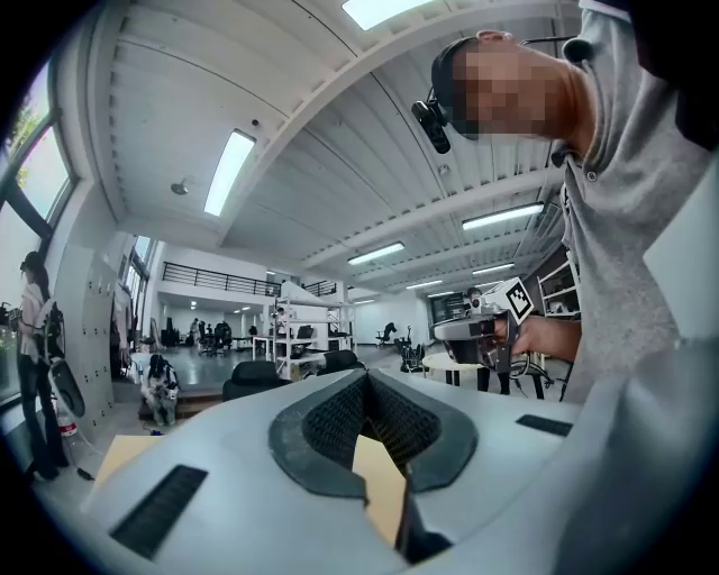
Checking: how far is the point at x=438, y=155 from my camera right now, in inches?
Approx. 54.2 inches.
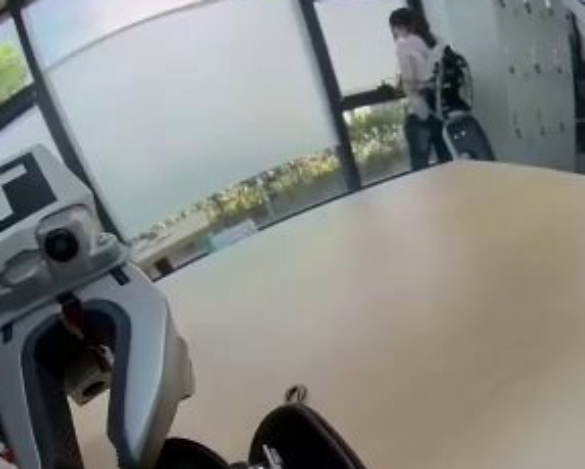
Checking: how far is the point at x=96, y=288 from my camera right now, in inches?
Approx. 6.4 inches.
